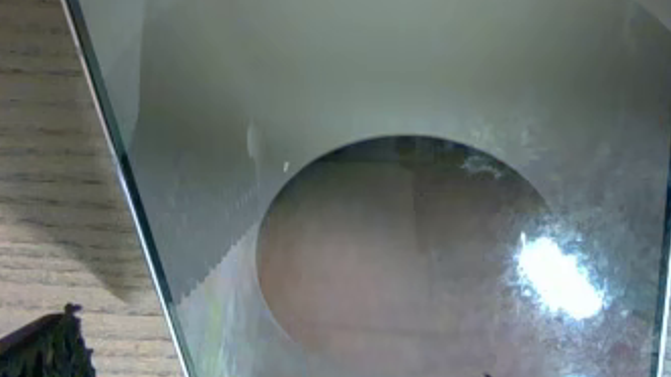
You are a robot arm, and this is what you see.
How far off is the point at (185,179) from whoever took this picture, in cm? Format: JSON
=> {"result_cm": 10.5}
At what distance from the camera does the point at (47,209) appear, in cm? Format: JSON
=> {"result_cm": 11.1}
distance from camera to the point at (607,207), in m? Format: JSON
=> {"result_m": 0.099}
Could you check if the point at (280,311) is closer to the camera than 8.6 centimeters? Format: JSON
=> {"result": false}
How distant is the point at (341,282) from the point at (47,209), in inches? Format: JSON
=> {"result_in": 1.9}
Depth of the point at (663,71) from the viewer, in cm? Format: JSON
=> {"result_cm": 8.7}
